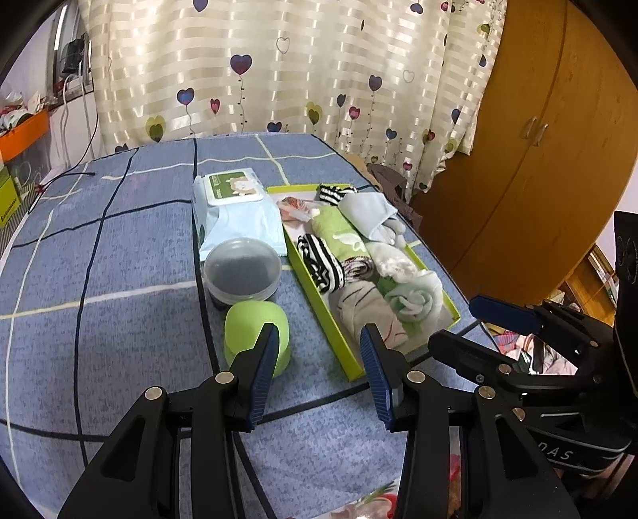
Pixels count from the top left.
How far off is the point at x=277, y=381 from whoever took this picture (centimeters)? 20.2
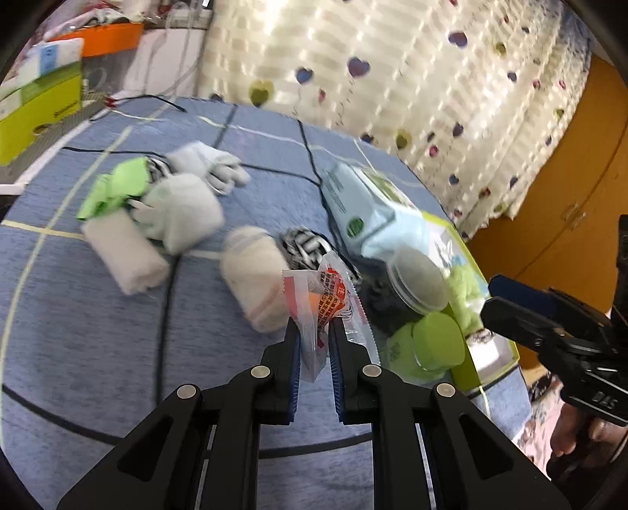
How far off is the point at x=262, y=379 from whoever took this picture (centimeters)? 7.5
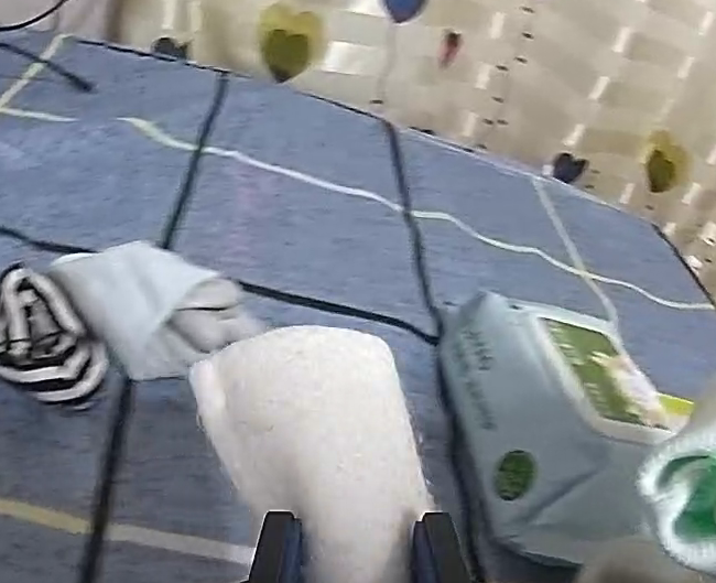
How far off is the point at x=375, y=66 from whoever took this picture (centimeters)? 62.9
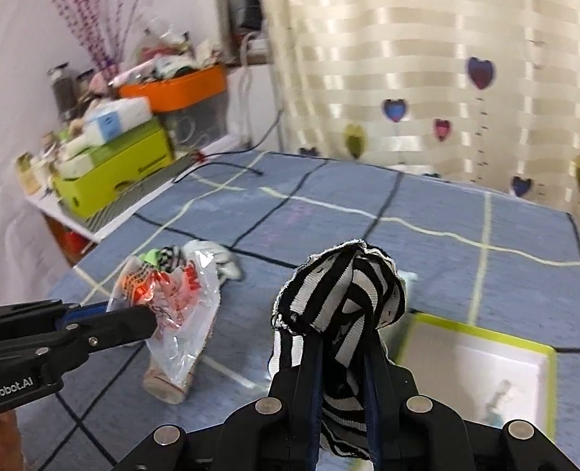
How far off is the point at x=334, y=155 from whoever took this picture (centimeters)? 70.1
